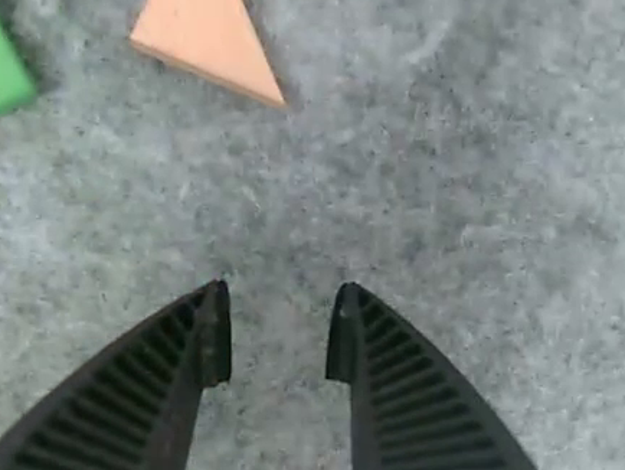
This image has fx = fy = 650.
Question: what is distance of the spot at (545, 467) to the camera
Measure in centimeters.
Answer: ~16.8cm

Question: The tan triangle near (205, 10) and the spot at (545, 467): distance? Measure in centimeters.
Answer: ~13.6cm

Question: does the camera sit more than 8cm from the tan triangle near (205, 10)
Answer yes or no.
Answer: Yes

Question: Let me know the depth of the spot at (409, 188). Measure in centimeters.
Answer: ~15.4cm

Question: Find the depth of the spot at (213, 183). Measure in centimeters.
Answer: ~14.2cm

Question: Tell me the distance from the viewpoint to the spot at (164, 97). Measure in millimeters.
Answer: ~140mm

